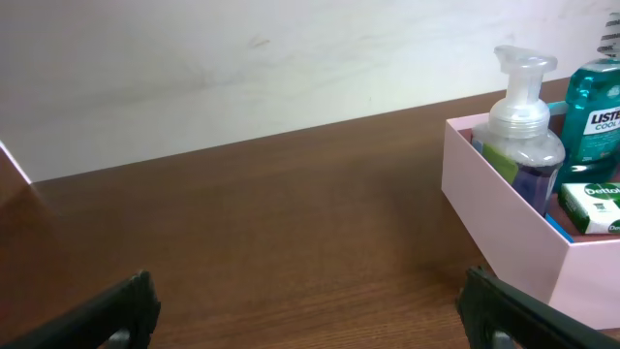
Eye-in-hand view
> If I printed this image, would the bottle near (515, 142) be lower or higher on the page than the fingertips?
The bottle near (515, 142) is higher in the image.
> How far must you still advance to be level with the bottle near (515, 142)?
About 17.5 centimetres.
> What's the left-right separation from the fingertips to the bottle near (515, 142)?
17.1 centimetres to the right, more or less.
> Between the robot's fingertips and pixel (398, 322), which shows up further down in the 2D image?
Pixel (398, 322) is further down in the 2D image.
